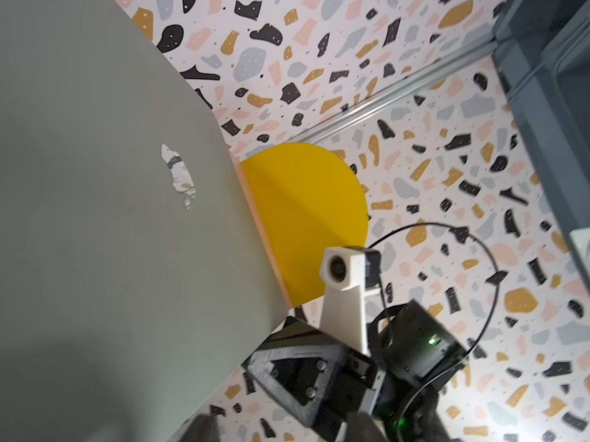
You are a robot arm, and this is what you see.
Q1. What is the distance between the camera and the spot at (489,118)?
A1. Measured from the camera, the spot at (489,118) is 721 millimeters away.

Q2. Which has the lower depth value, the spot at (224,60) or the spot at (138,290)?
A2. Of the spot at (224,60) and the spot at (138,290), nearest the camera position is the spot at (138,290).

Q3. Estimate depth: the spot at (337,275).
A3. The image puts the spot at (337,275) at a depth of 271 millimeters.

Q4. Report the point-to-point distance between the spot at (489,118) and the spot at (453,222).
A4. As the crow flies, the spot at (489,118) to the spot at (453,222) is 214 millimeters.

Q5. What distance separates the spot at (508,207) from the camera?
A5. The range from the camera to the spot at (508,207) is 716 millimeters.

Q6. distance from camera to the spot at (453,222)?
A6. The scene depth at the spot at (453,222) is 730 millimeters.

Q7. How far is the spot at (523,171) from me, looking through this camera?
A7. Along the camera's viewing axis, the spot at (523,171) is 713 millimeters out.

